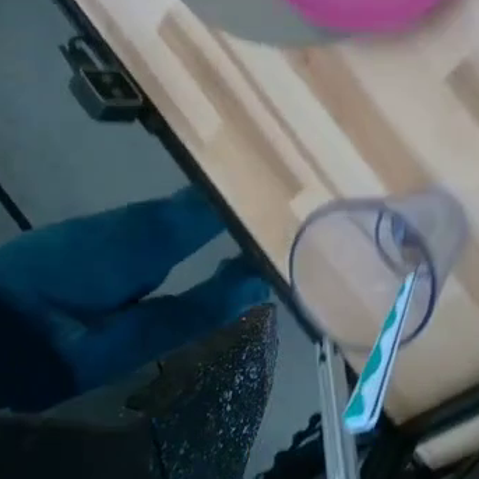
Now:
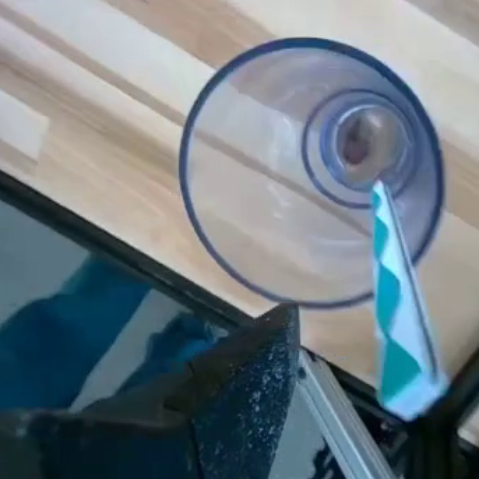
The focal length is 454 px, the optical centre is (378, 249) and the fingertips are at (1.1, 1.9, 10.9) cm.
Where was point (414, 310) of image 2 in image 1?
[381, 376]
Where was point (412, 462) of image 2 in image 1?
[372, 456]
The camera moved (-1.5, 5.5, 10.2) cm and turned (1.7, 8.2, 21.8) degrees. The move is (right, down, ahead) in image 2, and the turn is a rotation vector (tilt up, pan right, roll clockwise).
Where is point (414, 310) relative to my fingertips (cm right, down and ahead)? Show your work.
Same point in image 1: (381, 376)
Lens distortion: small
With the camera's turn undone = (381, 376) rotated by (-1.7, -8.2, -21.8) degrees = (367, 393)
Shift in y = 393 - 310 = 83 px
Pixels from centre = 393 - 249 = 144 px
Depth = (focal length * move down - pixels from centre * move ahead) / shift = (454 * 5.5 - 144 * 10.2) / 83 = (2497 - 1468.8) / 83 = 1028.2 / 83 = 12.4 cm
Right of the camera = (x - centre x) * depth / focal length = (414 - 378) * 12.4 / 454 = 1.0 cm
Down from the camera = (y - centre y) * depth / focal length = (310 - 249) * 12.4 / 454 = 1.7 cm
Offset = (right, down, depth) - fingertips = (1.0, 1.7, 12.4) - (1.1, 1.9, 10.9) = (-0.1, -0.2, 1.5) cm
Between the fingers? maybe
